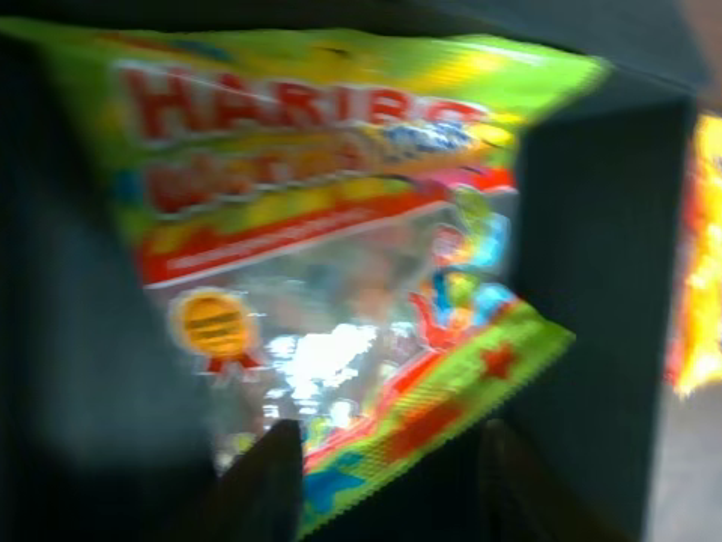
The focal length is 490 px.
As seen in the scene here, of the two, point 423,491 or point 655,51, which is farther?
point 423,491

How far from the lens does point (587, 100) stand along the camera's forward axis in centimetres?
16.4

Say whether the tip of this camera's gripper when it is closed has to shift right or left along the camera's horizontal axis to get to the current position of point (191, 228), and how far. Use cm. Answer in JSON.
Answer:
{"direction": "left", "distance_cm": 5.2}

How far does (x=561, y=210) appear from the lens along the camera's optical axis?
209mm

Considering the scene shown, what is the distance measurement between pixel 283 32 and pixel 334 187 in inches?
1.90

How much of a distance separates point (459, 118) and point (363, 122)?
1.37 inches

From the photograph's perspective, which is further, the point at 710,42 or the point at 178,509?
the point at 710,42

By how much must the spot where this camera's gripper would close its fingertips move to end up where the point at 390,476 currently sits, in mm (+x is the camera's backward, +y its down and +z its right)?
(-82, 41, 7)

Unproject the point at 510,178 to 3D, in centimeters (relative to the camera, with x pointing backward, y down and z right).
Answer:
(-18.6, -3.6, 5.8)

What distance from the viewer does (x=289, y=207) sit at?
0.148 m

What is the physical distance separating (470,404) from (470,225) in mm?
70

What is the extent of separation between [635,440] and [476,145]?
5.00 inches

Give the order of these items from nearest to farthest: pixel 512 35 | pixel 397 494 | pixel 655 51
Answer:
pixel 512 35, pixel 655 51, pixel 397 494

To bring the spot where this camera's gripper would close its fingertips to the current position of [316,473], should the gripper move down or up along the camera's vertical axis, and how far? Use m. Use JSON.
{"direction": "down", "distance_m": 0.037}

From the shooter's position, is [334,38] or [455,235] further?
[455,235]

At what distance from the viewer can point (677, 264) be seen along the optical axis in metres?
0.167

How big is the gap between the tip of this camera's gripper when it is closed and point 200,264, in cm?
7.6

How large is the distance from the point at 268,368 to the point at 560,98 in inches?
5.14

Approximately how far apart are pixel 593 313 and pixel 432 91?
0.113 meters

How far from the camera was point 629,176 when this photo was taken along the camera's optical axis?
181 mm

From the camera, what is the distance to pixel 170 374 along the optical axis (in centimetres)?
16.1

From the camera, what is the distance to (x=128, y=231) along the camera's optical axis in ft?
0.469

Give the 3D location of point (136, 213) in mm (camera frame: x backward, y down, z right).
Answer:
(-140, -16, -63)

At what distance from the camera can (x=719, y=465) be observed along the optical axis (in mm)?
369

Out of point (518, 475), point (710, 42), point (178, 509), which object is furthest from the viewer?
point (710, 42)

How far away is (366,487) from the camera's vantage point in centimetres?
17.5

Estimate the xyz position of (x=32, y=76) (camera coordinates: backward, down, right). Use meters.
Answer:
(-0.129, -0.050, -0.084)
